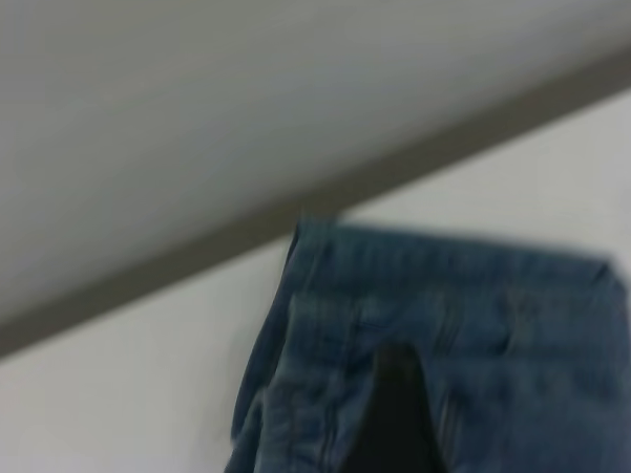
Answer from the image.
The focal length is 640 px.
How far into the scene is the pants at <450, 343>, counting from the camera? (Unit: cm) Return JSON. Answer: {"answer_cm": 45.2}
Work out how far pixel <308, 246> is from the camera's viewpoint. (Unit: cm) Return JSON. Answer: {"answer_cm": 48.0}
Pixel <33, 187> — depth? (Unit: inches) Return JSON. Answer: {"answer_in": 16.3}
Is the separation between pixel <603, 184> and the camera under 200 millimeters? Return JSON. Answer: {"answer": false}
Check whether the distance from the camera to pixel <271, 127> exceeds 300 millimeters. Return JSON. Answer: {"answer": true}
